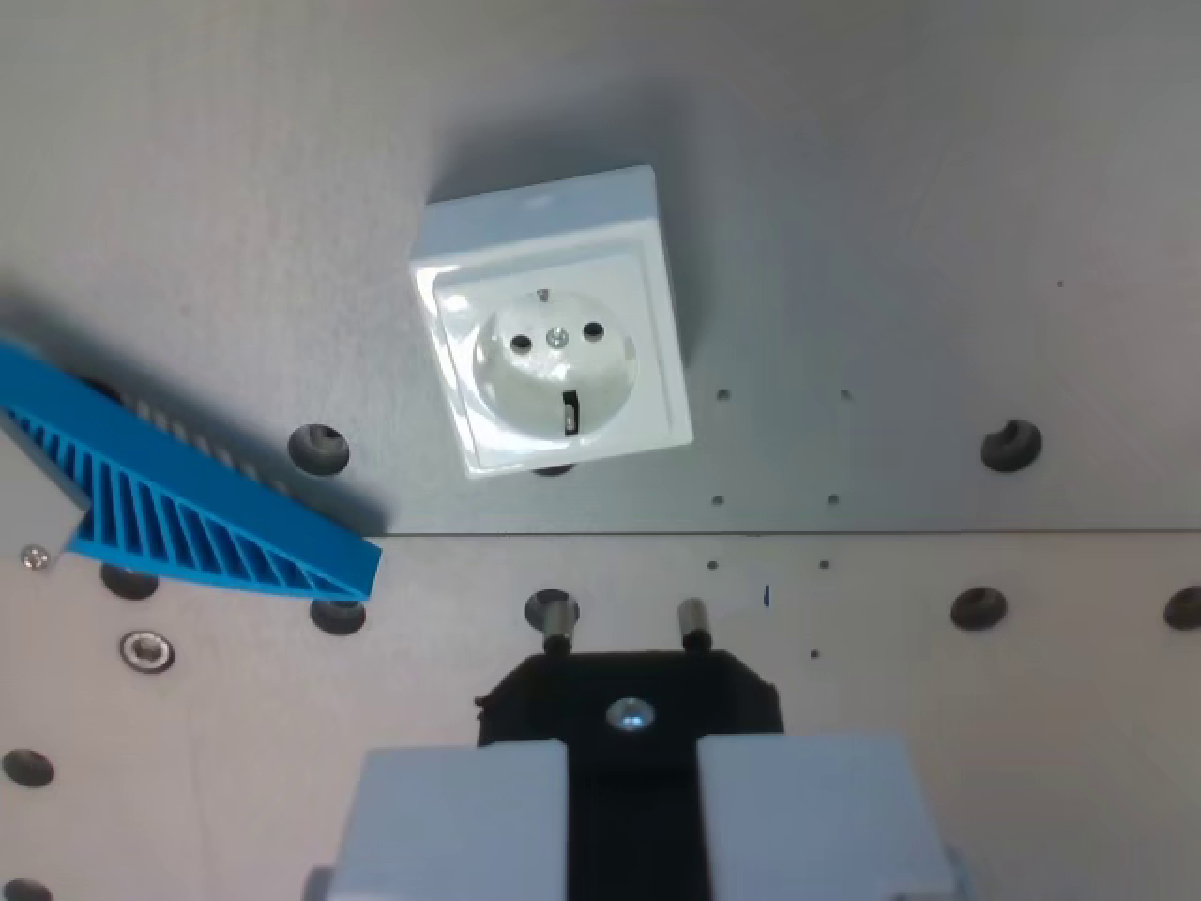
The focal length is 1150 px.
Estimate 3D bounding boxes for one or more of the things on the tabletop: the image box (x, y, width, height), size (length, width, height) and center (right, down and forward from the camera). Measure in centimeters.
white power socket: [409, 167, 283, 310]; [6.0, 5.9, 5.3]; [-1.1, -3.6, 30.2] cm

